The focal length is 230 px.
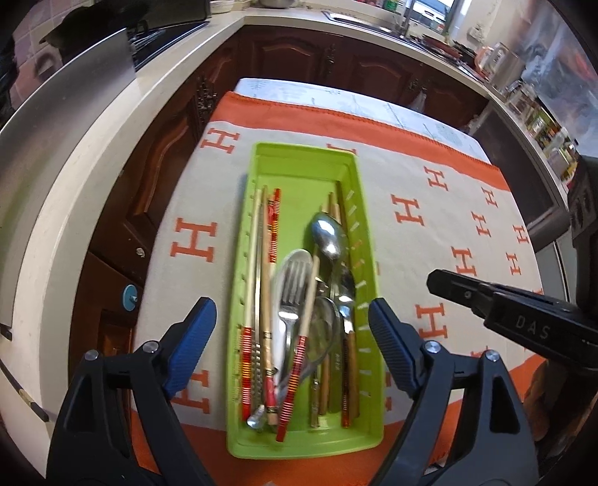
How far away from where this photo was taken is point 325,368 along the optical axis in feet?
0.594

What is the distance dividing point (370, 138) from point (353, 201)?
0.176 metres

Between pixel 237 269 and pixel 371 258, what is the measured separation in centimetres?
11.3

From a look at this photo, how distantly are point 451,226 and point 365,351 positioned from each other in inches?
9.33

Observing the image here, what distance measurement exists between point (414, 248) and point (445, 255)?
0.188 ft

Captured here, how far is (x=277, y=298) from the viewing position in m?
0.198

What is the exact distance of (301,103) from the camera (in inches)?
14.60

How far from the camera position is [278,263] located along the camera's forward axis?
22.5 centimetres

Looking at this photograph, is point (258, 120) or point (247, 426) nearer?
point (247, 426)

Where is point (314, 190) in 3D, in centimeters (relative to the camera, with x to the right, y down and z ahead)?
(1.9, -6.3, 27.1)

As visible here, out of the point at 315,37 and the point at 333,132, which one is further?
the point at 315,37

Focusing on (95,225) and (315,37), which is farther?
(315,37)

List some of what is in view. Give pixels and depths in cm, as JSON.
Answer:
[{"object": "steel spoon", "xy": [328, 236], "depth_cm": 22.3}, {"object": "fork", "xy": [293, 288], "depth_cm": 20.1}]

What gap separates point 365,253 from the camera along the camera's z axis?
206 millimetres

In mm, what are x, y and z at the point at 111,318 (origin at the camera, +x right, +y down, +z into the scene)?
(-226, 94, 199)

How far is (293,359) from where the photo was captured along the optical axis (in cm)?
16.3

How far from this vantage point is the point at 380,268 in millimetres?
243

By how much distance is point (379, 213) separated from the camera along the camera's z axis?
0.276 metres
